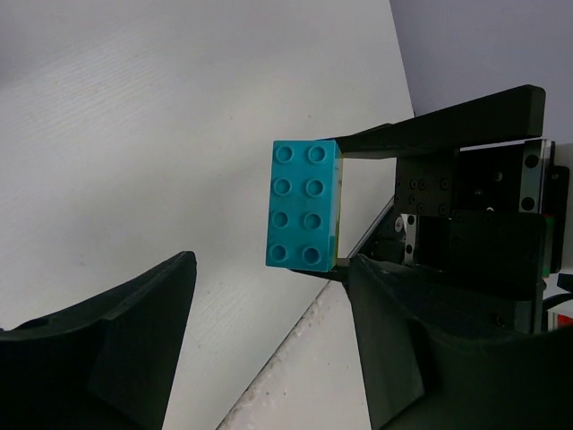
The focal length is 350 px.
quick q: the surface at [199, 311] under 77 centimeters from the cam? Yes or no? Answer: Yes
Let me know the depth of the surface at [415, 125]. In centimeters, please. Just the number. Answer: 17.9
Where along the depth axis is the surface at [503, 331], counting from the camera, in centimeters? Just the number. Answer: 7.3
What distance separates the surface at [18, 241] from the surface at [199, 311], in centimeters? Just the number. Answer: 18.1
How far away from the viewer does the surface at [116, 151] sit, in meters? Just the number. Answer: 0.298
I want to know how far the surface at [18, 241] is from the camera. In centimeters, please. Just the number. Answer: 25.6
